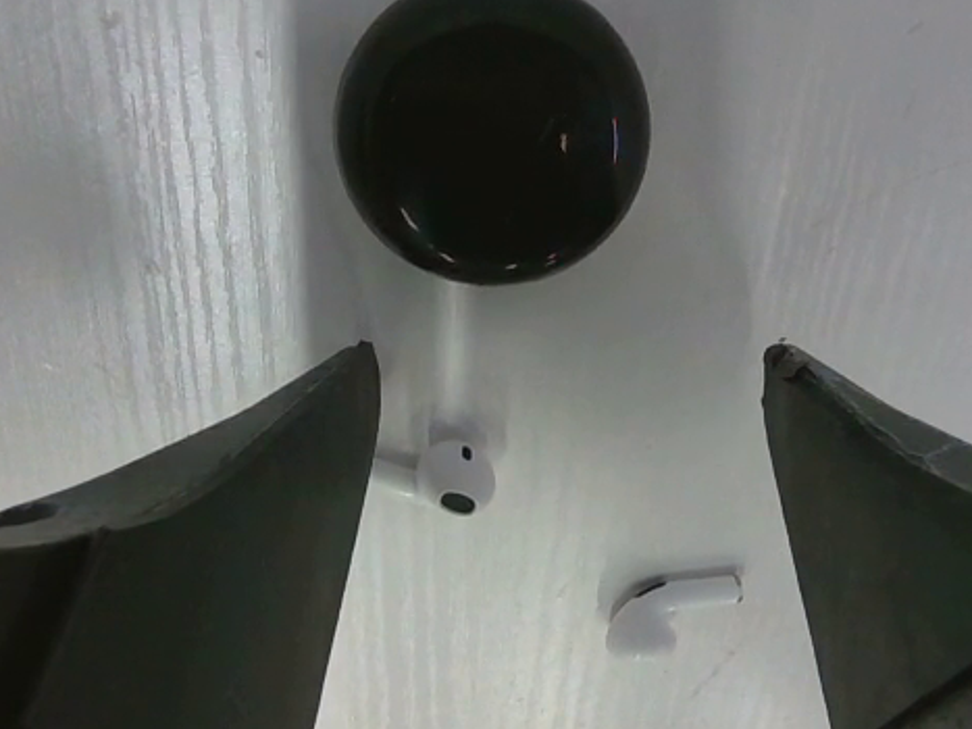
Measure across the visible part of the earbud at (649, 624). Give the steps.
Actual span ≈ 3.0 cm
Endpoints: (613, 651), (717, 575)
Apparent span = sqrt((717 - 613)^2 + (651 - 575)^2) = 129 px
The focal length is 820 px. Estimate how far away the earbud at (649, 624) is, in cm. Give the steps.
Depth = focal length * actual span / apparent span = 820 * 3.0 / 129 = 19.1 cm
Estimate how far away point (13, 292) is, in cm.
13.7
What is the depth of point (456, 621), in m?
0.18
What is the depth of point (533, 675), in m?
0.19
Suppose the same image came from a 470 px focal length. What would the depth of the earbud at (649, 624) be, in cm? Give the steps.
Depth = focal length * actual span / apparent span = 470 * 3.0 / 129 = 10.9 cm
